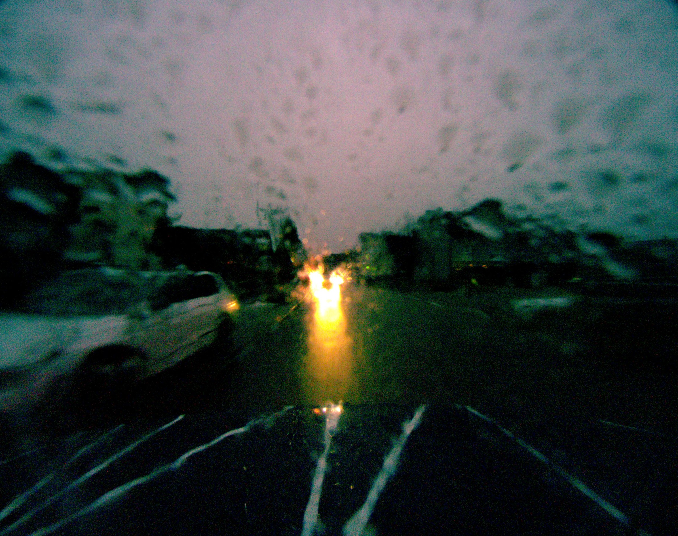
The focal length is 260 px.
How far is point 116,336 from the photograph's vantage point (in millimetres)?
2749

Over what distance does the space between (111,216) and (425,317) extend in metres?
25.0

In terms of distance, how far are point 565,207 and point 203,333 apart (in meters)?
14.6

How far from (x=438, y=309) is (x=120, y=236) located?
25.0 metres

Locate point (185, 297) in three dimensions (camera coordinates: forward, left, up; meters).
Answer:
(4.13, 2.48, -0.49)

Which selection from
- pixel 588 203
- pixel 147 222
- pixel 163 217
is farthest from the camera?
pixel 163 217

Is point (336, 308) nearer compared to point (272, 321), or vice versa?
point (272, 321)

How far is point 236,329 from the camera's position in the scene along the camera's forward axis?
25.5 feet

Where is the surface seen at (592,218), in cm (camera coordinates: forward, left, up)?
(1097, -1058, 205)

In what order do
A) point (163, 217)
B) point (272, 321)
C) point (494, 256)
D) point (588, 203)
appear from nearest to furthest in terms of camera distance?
point (272, 321)
point (588, 203)
point (163, 217)
point (494, 256)

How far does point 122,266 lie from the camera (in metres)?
21.4

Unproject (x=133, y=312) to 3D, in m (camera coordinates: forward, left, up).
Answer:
(3.05, 2.46, -0.53)

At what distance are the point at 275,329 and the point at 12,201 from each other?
1056 centimetres

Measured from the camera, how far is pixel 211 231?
125 ft

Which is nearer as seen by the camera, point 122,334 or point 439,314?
point 122,334

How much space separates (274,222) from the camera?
47.4 feet

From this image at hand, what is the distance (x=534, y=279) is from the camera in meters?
20.5

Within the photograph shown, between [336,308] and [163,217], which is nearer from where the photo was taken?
[336,308]

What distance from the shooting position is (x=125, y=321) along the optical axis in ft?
9.62

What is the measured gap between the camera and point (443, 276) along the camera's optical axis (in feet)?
120

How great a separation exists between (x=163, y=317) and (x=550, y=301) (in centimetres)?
1338

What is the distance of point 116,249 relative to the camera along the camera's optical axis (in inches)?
522

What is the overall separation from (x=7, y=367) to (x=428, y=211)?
42.2 meters
